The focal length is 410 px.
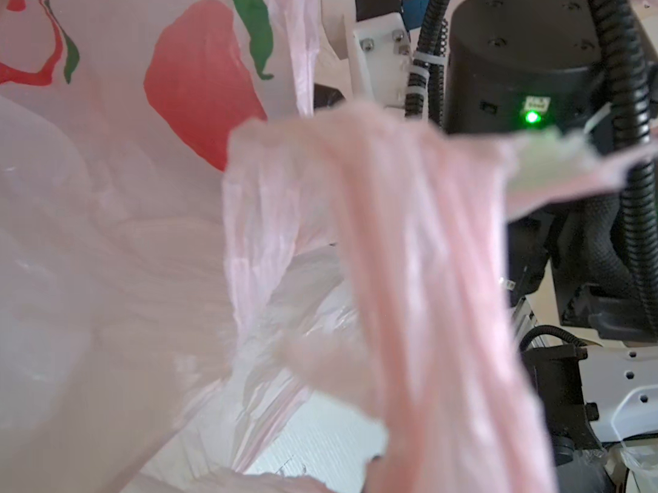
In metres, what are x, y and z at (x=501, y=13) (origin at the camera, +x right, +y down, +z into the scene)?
(0.055, -0.070, 0.122)

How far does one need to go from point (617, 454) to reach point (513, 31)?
0.746 m

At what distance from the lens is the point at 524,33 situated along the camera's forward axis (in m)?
0.114

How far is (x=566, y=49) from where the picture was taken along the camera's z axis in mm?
107

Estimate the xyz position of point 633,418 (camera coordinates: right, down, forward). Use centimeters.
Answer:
(22.9, 12.2, 26.9)

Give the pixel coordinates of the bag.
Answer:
(404,277)

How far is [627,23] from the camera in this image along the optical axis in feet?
0.311

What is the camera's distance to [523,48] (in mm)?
110

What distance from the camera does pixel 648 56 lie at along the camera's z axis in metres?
0.109

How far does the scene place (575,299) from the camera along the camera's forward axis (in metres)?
0.162

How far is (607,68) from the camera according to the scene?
0.100 meters

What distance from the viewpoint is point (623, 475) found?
0.586 metres
